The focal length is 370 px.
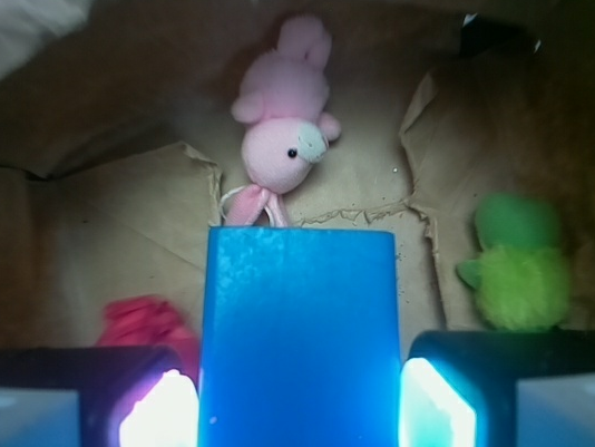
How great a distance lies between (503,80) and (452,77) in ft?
0.089

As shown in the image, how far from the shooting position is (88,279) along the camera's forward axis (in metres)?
0.213

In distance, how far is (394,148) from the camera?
0.719 feet

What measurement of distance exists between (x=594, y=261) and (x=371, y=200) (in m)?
0.119

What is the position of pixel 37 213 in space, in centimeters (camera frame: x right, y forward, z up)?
(-15.2, 20.3, 0.6)

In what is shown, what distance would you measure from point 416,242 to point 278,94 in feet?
0.366

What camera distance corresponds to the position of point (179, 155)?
221 millimetres

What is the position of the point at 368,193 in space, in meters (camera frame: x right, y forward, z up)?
(0.041, 0.218, 0.018)

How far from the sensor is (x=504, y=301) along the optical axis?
0.171 meters

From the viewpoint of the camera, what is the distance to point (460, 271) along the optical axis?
19.5cm

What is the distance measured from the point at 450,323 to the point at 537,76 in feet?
0.452

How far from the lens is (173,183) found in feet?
0.720

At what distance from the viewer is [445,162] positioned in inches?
8.24

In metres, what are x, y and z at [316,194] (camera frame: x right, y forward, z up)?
(0.012, 0.219, 0.017)

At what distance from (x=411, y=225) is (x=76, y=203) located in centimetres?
20.2

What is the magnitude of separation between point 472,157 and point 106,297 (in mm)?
228

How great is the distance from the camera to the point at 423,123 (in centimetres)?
20.4

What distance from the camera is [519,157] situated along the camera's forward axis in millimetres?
205
